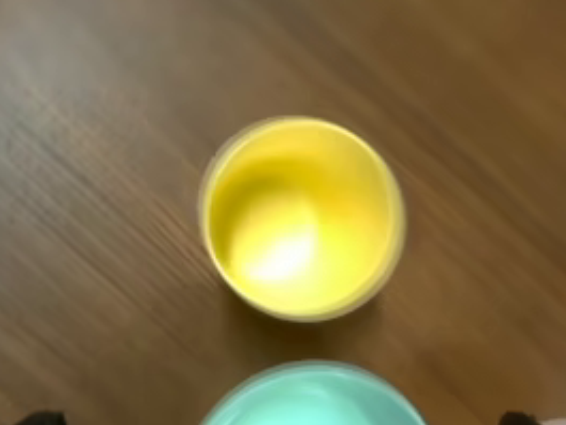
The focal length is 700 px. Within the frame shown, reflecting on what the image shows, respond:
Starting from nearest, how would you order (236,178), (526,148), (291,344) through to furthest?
(236,178) → (291,344) → (526,148)

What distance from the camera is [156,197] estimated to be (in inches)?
13.19

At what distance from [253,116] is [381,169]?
0.328 ft

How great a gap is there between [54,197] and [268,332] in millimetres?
121

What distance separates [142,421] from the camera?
0.326 m

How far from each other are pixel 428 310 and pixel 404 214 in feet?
0.167

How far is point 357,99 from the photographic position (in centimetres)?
35.9

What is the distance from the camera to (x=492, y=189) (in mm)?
370

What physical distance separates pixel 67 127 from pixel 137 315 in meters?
0.095

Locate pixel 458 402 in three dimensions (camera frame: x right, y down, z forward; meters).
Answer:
(0.090, 0.098, 0.357)

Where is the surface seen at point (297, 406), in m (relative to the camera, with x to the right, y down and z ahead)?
(0.007, 0.094, 0.339)

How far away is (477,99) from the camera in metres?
0.372

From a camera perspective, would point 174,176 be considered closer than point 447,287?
Yes

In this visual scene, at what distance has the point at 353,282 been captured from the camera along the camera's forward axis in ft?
0.885

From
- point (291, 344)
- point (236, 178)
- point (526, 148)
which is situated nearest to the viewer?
point (236, 178)

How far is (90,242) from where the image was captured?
0.328 metres

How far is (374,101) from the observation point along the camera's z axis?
360 mm

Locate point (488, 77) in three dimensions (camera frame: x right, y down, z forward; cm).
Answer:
(11.1, -7.3, 37.4)

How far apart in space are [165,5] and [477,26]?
0.167 meters

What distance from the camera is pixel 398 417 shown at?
1.016 feet

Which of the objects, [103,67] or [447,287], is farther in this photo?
[447,287]

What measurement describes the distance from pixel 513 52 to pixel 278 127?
0.589ft
